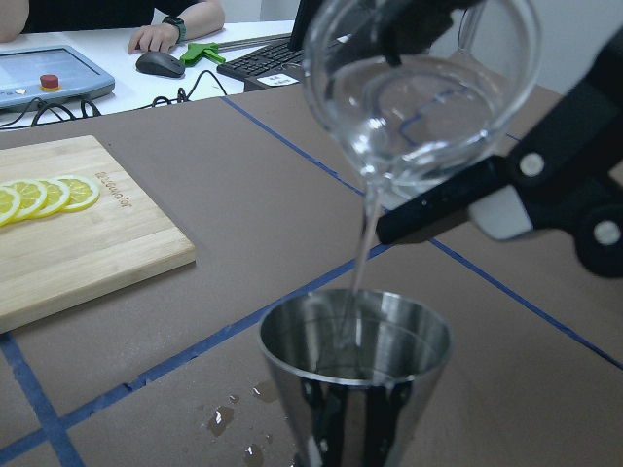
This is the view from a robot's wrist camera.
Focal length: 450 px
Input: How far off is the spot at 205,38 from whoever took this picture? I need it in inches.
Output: 49.8in
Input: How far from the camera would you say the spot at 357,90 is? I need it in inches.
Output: 4.9in
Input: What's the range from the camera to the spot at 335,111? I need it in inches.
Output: 4.7in
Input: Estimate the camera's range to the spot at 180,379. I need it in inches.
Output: 12.8in
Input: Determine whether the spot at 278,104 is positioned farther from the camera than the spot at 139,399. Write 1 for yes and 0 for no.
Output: 1
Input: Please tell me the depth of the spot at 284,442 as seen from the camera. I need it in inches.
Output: 11.9in
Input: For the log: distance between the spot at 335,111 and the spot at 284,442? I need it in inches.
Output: 9.9in
